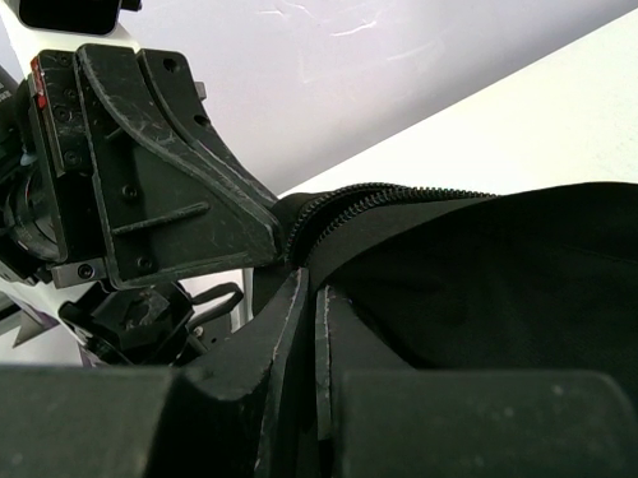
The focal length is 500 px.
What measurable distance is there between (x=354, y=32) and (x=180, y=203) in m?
0.52

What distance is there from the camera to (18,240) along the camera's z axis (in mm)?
290

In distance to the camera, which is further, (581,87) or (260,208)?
(581,87)

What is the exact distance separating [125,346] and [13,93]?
194 mm

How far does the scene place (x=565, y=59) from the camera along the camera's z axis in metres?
0.63

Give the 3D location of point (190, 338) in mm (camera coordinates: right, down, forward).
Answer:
(-112, 87, 442)

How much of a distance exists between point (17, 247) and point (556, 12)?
2.286ft

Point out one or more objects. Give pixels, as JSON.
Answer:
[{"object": "zipper track", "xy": [400, 191]}]

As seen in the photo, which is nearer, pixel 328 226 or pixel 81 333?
pixel 328 226

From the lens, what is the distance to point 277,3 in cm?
59.9

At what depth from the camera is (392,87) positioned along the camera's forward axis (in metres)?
0.68

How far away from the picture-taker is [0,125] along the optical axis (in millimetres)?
249

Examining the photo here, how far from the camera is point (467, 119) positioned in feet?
2.07

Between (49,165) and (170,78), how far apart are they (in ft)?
0.20

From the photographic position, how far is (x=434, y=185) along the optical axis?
558 millimetres

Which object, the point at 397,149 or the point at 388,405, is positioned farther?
the point at 397,149

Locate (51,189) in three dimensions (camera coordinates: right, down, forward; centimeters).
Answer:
(-10.8, -2.0, 20.5)

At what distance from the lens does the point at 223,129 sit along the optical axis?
0.68 meters
